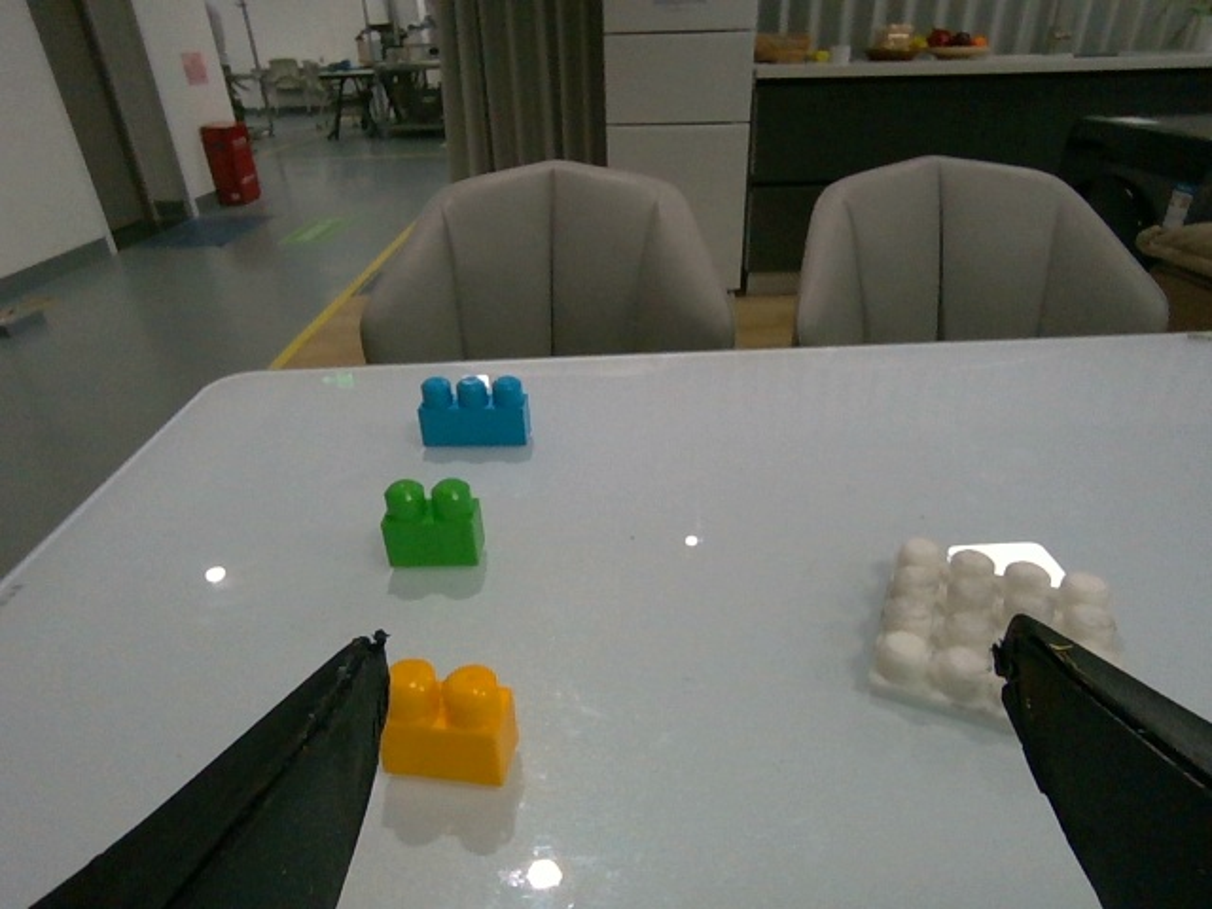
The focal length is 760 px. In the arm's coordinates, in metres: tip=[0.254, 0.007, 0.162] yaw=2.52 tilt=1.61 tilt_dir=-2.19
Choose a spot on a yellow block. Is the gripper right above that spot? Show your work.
Yellow block: at (449, 720)
Going straight down, the gripper lands: below the picture
Error right in the picture ≈ -0.079 m
Error up in the picture ≈ 0.187 m
Picture right, in the arm's axes = (cos(yaw), sin(yaw)) = (cos(2.52), sin(2.52)) = (-0.813, 0.582)
Picture up, in the arm's axes = (-sin(yaw), cos(yaw)) = (-0.582, -0.813)
Move = error right × picture right + error up × picture up = -0.079 × (-0.813, 0.582) + 0.187 × (-0.582, -0.813) = (-0.045, -0.198) m
Target = tip + move = (0.254, 0.007) + (-0.045, -0.198) = (0.209, -0.191) m
Distance to move = √((-0.045)² + (-0.198)²) = 0.203 m
Lined up (within 0.02 m)? 0.203 ≥ 0.02, so no
